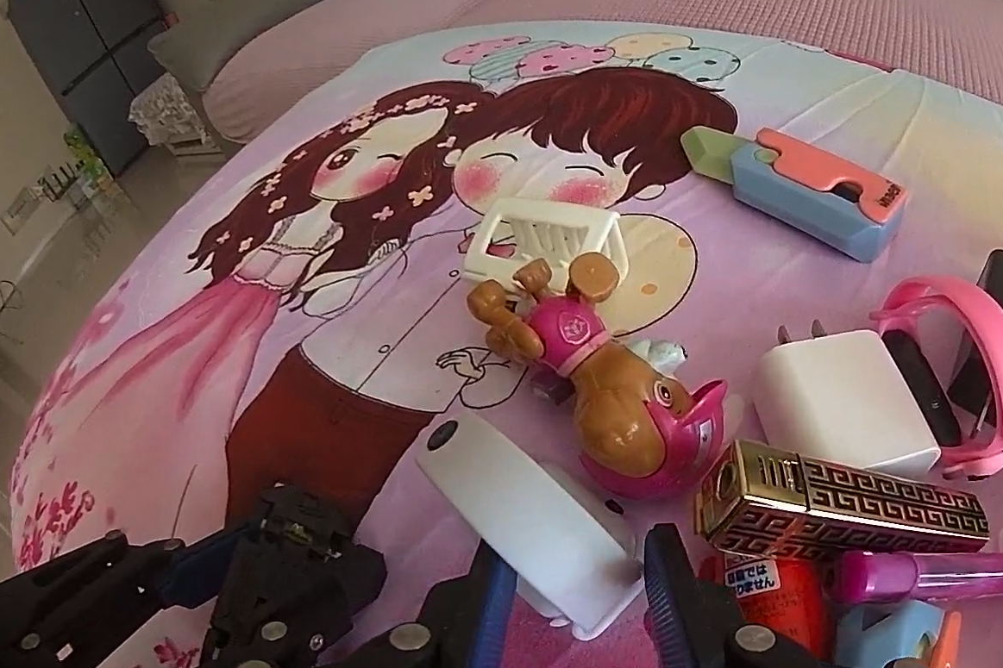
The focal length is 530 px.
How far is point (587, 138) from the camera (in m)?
0.24
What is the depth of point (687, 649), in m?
0.08
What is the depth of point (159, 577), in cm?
12.0
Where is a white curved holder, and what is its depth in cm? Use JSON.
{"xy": [571, 551], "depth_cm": 10.7}
